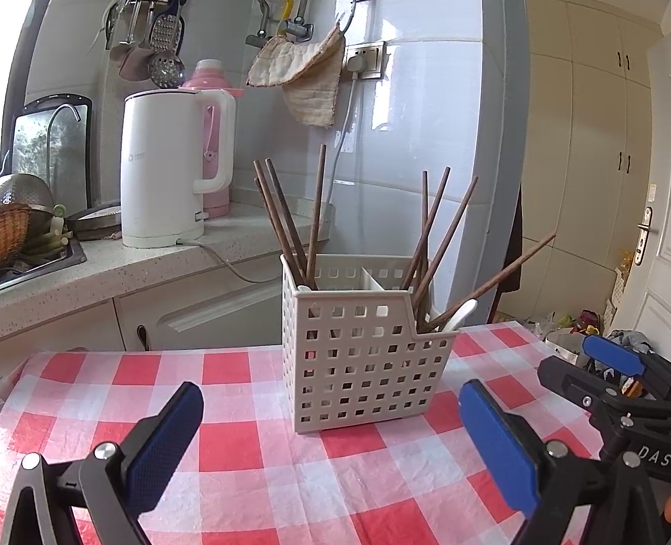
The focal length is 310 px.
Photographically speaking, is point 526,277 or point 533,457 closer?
point 533,457

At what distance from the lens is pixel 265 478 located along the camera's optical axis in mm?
206

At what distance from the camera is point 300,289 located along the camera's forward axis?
0.208 metres

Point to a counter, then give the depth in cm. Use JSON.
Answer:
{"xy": [131, 263], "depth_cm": 36.0}

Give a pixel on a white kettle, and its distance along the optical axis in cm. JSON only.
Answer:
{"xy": [161, 167], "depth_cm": 39.6}

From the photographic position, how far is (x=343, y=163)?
2.042 ft

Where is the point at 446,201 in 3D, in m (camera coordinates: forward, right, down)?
(0.507, 0.191, -0.124)

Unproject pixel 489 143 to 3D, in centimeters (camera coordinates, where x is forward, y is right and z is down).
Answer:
(51.0, 29.2, -25.2)

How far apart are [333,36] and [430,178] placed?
32.8 cm

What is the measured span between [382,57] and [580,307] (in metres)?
2.164

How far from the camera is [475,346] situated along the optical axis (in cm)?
43.3

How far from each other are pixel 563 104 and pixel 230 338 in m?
2.392

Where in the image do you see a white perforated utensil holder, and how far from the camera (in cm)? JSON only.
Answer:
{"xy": [358, 354], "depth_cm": 23.5}

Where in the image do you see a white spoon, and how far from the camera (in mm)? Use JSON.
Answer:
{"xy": [459, 314], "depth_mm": 252}

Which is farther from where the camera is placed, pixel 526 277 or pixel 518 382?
pixel 526 277

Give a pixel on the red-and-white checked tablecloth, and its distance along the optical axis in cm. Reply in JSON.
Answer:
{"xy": [257, 481], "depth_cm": 20.2}

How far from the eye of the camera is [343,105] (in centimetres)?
58.4

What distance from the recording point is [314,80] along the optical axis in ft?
1.774

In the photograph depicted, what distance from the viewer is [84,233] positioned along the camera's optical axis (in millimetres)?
446

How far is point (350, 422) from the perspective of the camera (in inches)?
10.47

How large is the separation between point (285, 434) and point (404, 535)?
14.1 cm

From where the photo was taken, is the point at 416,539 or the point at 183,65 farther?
the point at 183,65
